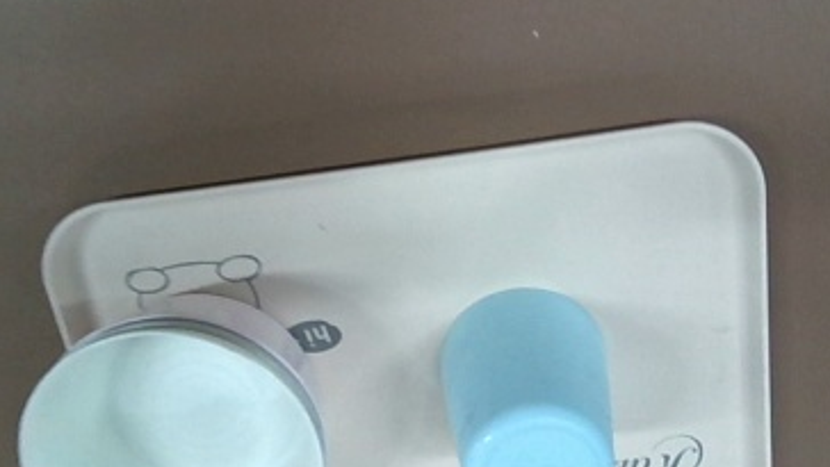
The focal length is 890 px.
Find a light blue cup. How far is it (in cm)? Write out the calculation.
Location: (525, 356)
Opposite edges: (449, 417), (608, 403)
Span in pixels = √((608 - 449)² + (417 - 403)²) = 160 px
True span ≈ 6.1 cm
Distance = focal length · true span / span in pixels = 890 · 6.1 / 160 = 33.9 cm
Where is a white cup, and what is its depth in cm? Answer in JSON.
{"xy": [169, 431], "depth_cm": 39.3}
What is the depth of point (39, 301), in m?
0.386
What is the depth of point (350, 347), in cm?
39.7
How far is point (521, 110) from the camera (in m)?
0.362
